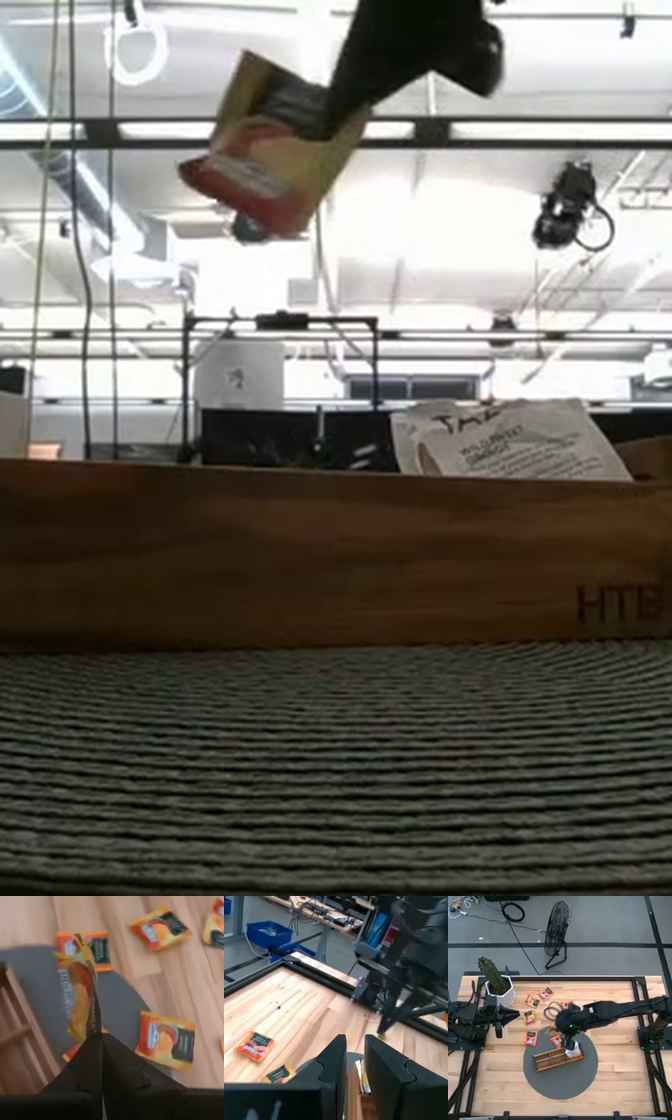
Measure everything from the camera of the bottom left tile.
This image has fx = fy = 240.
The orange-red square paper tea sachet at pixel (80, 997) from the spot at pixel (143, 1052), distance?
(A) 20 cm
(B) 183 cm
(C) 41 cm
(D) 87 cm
(A)
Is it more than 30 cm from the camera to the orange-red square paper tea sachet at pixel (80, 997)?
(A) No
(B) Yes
(A)
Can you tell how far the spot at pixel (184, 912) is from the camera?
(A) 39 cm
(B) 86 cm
(A)
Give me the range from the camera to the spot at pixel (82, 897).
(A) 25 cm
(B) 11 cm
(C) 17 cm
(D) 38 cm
(D)
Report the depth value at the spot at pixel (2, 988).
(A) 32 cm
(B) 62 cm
(A)
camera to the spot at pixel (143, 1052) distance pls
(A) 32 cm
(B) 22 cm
(A)
